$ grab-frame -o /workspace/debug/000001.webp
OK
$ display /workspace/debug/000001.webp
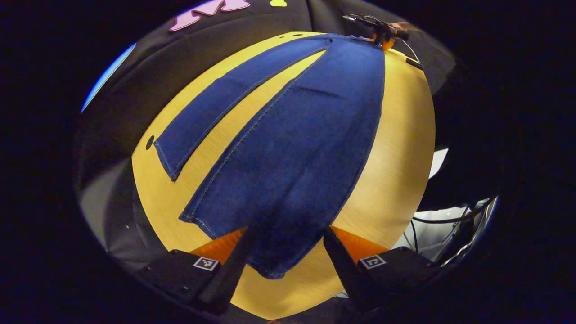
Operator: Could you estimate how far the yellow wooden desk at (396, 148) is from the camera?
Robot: 0.171 m
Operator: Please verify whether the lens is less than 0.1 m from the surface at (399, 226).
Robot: No
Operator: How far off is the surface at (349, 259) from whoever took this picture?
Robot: 0.070 m
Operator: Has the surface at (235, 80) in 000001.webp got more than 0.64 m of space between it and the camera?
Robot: No
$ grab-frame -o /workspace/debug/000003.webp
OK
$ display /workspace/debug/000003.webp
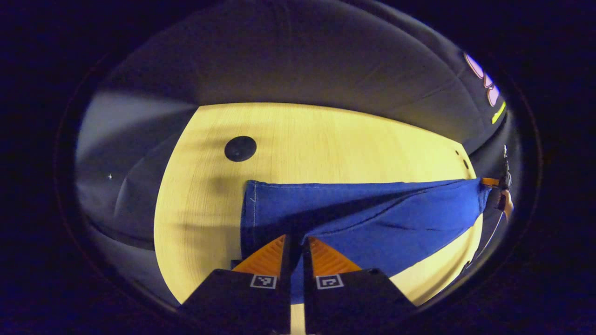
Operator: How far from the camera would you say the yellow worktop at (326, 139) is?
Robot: 0.274 m
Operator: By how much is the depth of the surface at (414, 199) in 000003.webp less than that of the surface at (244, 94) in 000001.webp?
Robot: 0.047 m
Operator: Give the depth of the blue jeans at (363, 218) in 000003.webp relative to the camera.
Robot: 0.192 m
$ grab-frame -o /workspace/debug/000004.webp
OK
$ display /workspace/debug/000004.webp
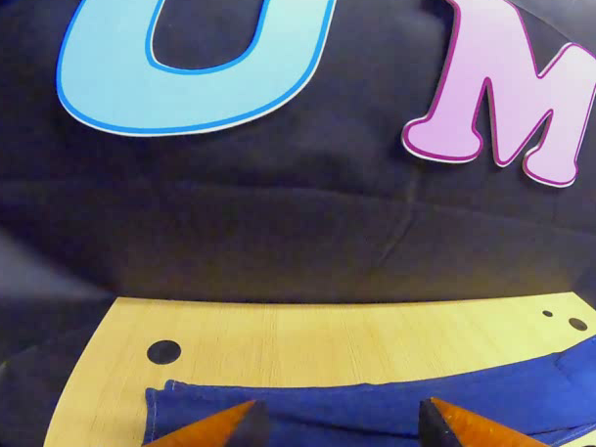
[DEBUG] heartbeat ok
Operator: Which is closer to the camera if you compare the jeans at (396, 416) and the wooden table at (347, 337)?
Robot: The jeans
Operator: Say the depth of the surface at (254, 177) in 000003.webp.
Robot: 0.221 m
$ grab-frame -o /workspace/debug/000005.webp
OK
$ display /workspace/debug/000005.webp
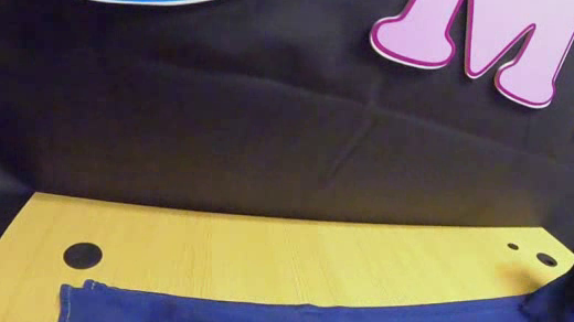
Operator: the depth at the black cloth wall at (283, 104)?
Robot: 0.411 m
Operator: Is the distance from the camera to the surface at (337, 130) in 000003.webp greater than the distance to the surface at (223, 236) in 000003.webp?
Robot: Yes
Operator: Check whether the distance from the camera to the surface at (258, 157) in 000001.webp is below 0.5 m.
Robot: Yes
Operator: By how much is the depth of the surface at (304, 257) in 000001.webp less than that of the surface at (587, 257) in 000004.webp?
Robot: 0.359 m
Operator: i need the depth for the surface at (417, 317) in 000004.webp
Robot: 0.505 m
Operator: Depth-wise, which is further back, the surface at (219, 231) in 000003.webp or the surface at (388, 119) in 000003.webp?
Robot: The surface at (388, 119) in 000003.webp
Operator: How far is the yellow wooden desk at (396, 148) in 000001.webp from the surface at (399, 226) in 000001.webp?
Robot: 0.128 m
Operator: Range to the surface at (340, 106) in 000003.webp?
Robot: 0.300 m
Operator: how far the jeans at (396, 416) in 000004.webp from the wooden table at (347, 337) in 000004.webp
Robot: 0.170 m
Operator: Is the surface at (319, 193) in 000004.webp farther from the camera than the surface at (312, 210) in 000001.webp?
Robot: Yes
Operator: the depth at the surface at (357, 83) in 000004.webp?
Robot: 0.303 m
